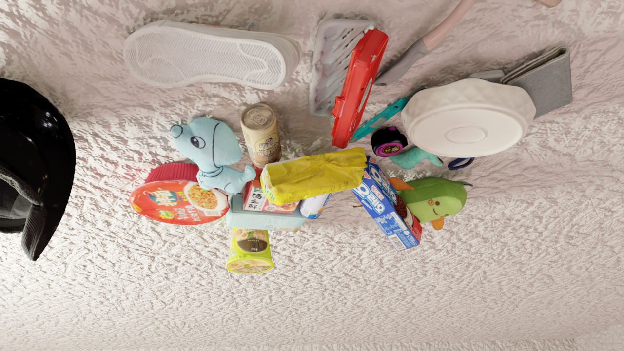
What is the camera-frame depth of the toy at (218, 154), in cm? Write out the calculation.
Opposite edges: (192, 119), (238, 193)
True size parallel to the image plane ≈ 15.1 cm
Size in the image = √((238 − 192)² + (193 − 119)²) = 87 px
Focal length ≈ 450 px
Depth = focal length × true size ÷ size in the image = 450 × 15.1 ÷ 87 = 78.1 cm
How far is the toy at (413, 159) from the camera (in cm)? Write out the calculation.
Opposite edges: (390, 160), (437, 155)
True size parallel to the image plane ≈ 9.0 cm
Size in the image = √((437 − 390)² + (160 − 155)²) = 47 px
Depth = focal length × true size ÷ size in the image = 450 × 9.0 ÷ 47 = 86.2 cm
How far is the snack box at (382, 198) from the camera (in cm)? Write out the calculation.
Opposite edges: (364, 169), (419, 244)
True size parallel to the image plane ≈ 18.6 cm
Size in the image = √((419 − 364)² + (244 − 169)²) = 93 px
Depth = focal length × true size ÷ size in the image = 450 × 18.6 ÷ 93 = 90.0 cm
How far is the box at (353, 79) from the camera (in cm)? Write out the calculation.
Opposite edges: (373, 22), (332, 146)
True size parallel to the image plane ≈ 18.9 cm
Size in the image = √((373 − 332)² + (146 − 22)²) = 131 px
Depth = focal length × true size ÷ size in the image = 450 × 18.9 ÷ 131 = 64.9 cm
